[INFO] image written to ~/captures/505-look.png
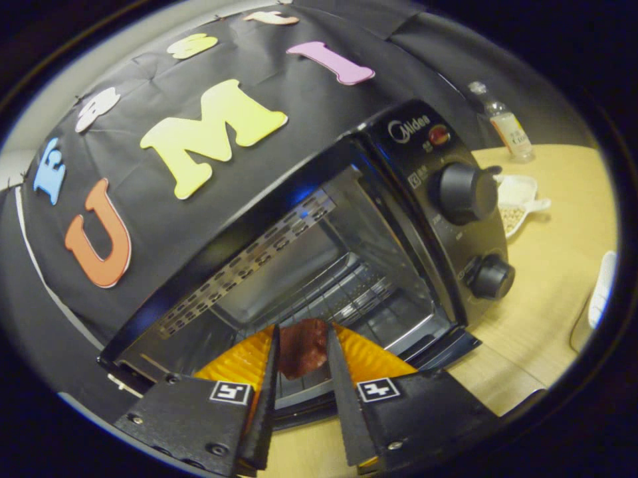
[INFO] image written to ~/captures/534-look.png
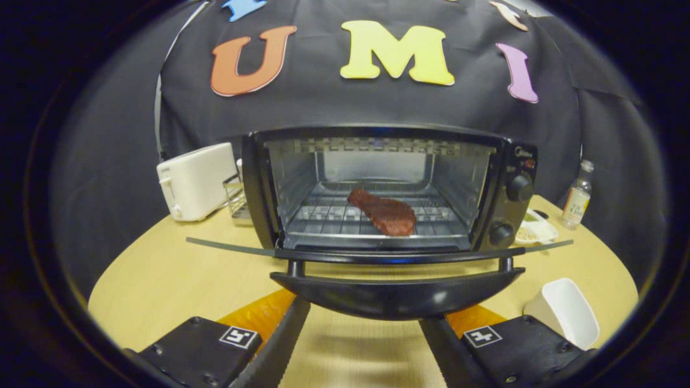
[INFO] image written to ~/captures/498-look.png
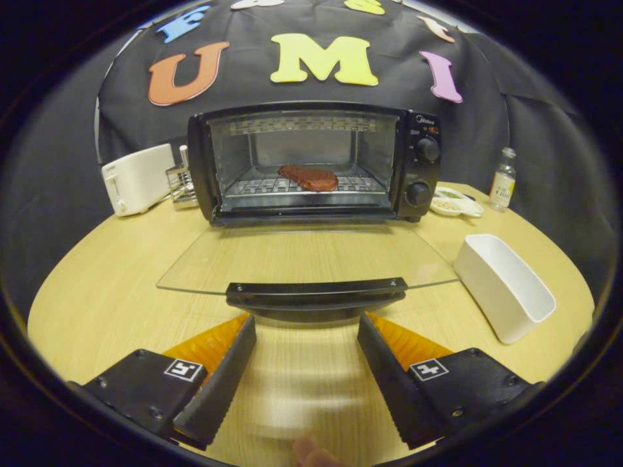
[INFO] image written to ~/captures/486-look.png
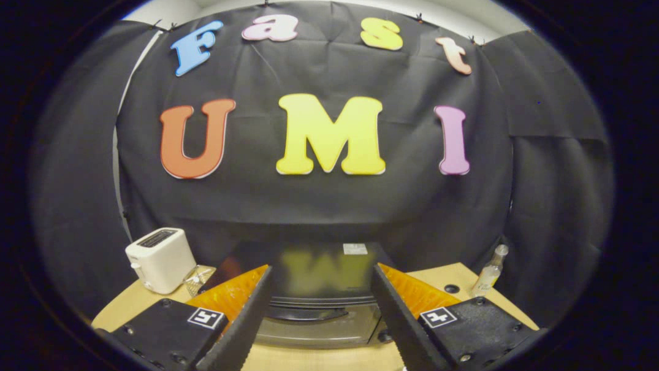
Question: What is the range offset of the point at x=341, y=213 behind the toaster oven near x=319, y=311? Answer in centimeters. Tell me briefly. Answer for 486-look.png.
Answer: 40.6 cm.

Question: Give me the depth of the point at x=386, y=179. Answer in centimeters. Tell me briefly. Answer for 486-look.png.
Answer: The point at x=386, y=179 sits about 63.1 cm away.

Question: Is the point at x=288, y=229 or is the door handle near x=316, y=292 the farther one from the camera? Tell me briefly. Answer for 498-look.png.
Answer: The point at x=288, y=229 is further away.

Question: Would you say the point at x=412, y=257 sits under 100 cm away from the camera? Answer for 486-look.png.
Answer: yes

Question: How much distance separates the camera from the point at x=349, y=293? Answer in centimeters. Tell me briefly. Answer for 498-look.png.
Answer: Depth: 13.7 cm.

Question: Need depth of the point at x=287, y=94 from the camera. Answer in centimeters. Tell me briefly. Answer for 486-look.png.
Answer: About 59.0 cm.

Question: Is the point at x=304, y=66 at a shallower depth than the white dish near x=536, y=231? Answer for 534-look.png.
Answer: no

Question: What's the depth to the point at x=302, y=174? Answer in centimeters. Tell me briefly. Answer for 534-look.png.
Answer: Around 33.5 cm.

